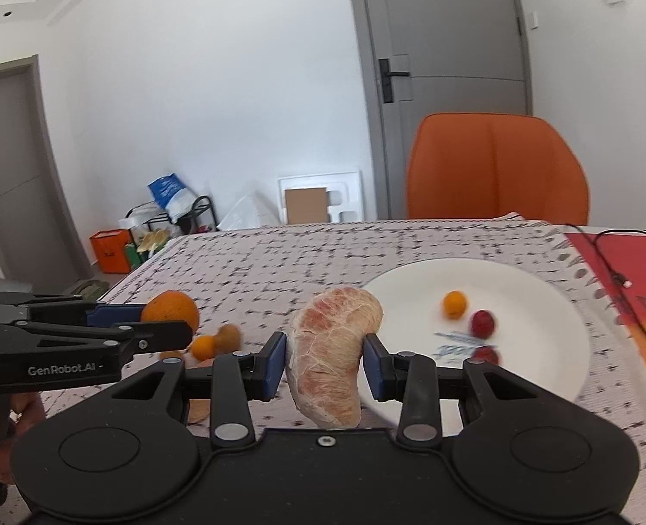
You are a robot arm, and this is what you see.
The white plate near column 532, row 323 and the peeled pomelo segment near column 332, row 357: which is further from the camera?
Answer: white plate
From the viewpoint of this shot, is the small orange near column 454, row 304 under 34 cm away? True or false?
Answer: True.
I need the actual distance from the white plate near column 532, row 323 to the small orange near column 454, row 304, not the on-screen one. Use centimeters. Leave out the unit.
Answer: 7.6
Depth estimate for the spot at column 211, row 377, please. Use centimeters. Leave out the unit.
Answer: 8.7
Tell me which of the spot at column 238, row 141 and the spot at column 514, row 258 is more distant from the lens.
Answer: spot at column 238, row 141
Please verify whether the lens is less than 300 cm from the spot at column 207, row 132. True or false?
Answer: True.
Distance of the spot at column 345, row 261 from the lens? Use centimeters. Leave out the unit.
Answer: 40.6
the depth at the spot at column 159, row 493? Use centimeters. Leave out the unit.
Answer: 3.6
